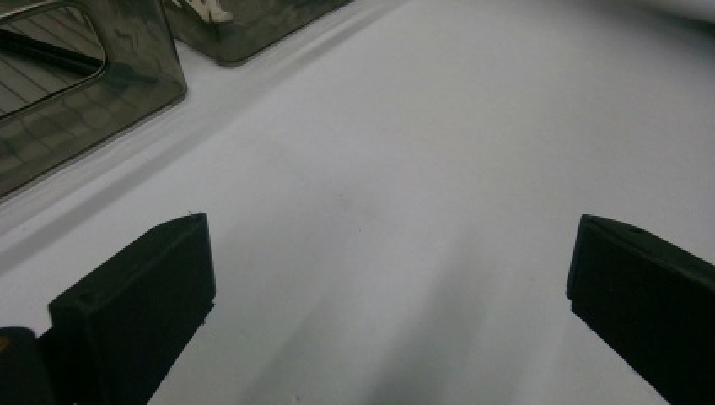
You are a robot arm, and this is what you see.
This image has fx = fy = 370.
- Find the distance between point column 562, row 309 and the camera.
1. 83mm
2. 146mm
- 2
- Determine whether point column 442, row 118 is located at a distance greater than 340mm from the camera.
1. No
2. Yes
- 1
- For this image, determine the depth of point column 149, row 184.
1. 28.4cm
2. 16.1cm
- 2
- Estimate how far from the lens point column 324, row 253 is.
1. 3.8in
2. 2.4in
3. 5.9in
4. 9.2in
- 3
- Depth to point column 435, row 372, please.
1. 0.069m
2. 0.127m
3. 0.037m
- 2
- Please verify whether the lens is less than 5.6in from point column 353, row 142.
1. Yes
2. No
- 2
